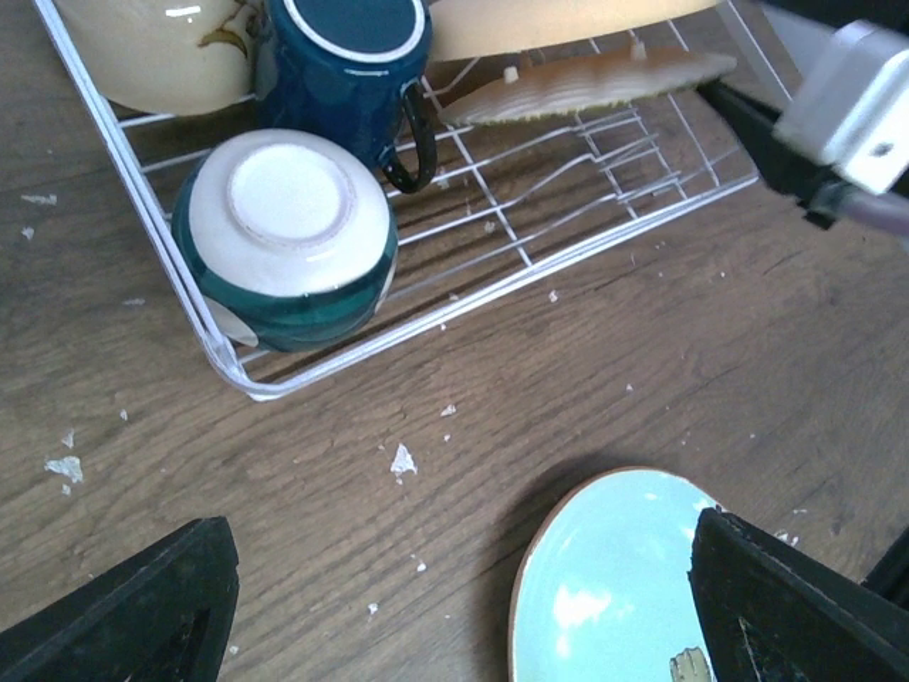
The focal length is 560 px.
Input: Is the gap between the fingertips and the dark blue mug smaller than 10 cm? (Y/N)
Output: N
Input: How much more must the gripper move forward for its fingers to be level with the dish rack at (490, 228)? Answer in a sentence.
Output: The along-axis distance from the fingertips to the dish rack works out to 31.7 cm.
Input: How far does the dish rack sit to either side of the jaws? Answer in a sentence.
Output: Laterally, the dish rack lies away from the gripper tips by 2.0 cm right.
